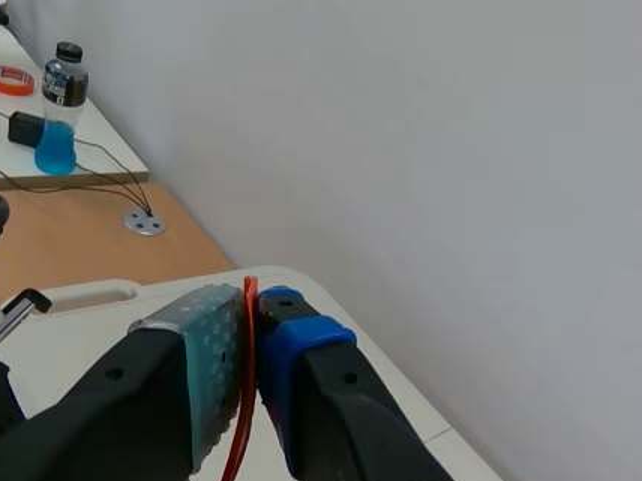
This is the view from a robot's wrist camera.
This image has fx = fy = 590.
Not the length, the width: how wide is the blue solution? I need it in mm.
62 mm
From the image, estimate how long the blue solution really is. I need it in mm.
92 mm
